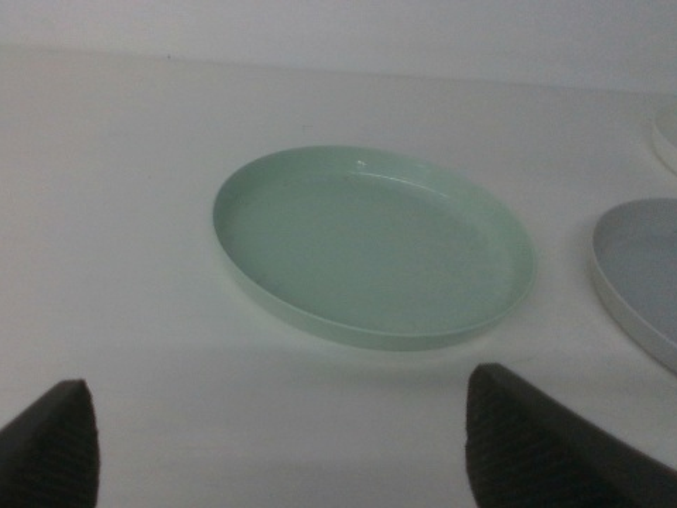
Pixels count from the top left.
Along the tool axis, the green bowl at pixel (371, 243) sits beyond the tool tip by 25.7 cm.
Relative to the end effector, the green bowl at pixel (371, 243) falls on the right.
The lateral offset of the grey bowl at pixel (663, 282) from the gripper fingertips is 22.9 cm to the right.
